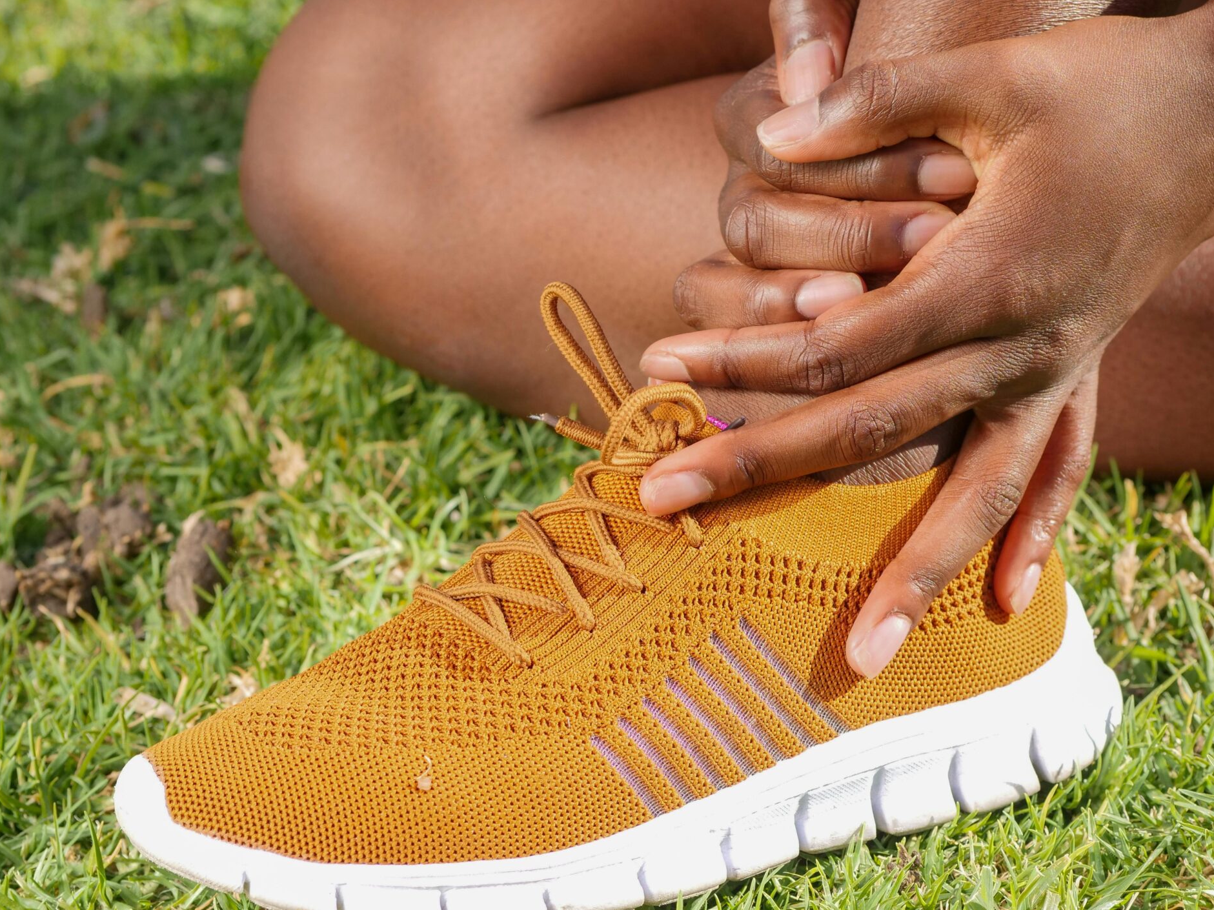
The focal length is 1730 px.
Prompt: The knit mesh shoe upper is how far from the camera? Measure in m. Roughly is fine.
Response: I'd estimate 0.46m.

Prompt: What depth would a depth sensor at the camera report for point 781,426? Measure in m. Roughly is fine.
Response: Roughly 0.44m from the viewpoint.

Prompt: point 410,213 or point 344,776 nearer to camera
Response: That's point 344,776.

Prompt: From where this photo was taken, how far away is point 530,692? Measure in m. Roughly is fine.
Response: 0.46m or so.

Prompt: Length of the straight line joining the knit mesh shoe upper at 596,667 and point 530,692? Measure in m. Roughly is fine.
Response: I get 0.02m.

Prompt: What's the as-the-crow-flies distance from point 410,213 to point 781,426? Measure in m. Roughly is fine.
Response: Best guess: 0.22m.

